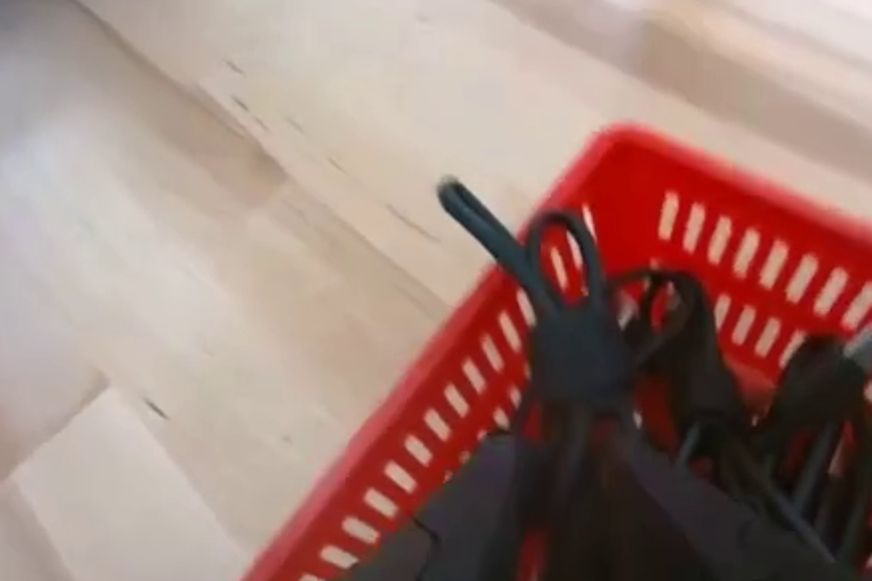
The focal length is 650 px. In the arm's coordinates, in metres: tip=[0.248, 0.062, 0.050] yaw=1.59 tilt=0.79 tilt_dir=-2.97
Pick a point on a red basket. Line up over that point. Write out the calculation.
Red basket: at (803, 270)
Where the gripper would land: (585, 526)
Offset right in the picture ≈ 0.055 m
Offset up in the picture ≈ 0.053 m
Picture right, in the arm's axes = (cos(yaw), sin(yaw)) = (cos(1.59), sin(1.59)) = (-0.019, 1.000)
Picture up, in the arm's axes = (-sin(yaw), cos(yaw)) = (-1.000, -0.019)
Move = offset right · picture right + offset up · picture up = 0.055 · (-0.019, 1.000) + 0.053 · (-1.000, -0.019) = (-0.054, 0.054) m
New position = tip + move = (0.248, 0.062) + (-0.054, 0.054) = (0.194, 0.116) m
Distance to move = √((-0.054)² + 0.054²) = 0.076 m
Lined up before moving (within 0.02 m)? 0.076 ≥ 0.02, so no
